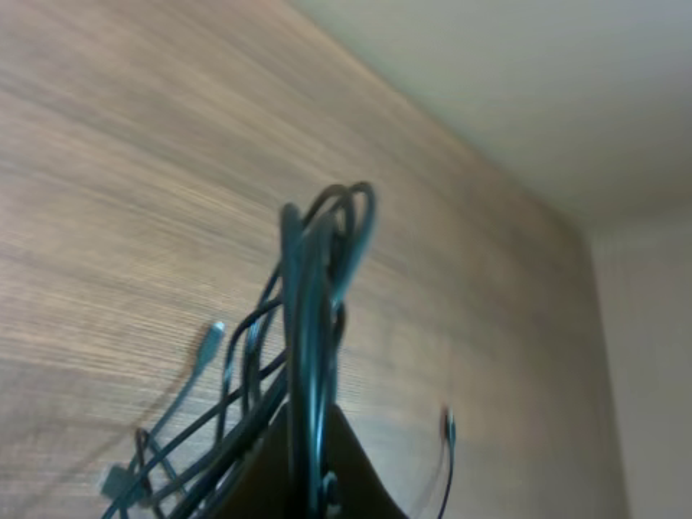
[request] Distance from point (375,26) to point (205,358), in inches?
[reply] 15.8
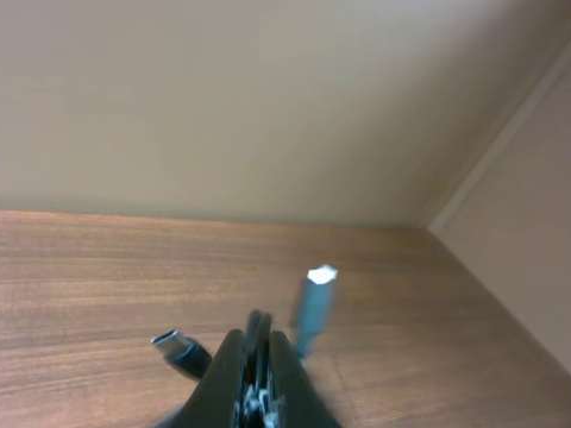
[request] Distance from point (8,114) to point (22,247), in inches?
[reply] 6.8
